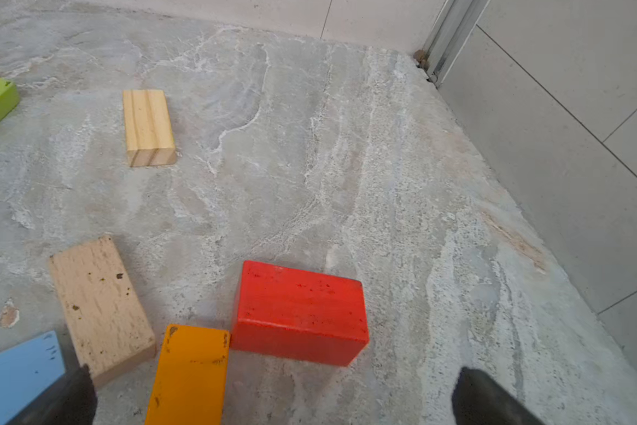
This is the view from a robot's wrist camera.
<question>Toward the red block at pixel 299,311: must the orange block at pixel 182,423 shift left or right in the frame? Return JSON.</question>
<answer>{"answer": "right"}</answer>
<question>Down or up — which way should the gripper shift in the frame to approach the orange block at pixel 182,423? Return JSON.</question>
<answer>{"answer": "down"}</answer>
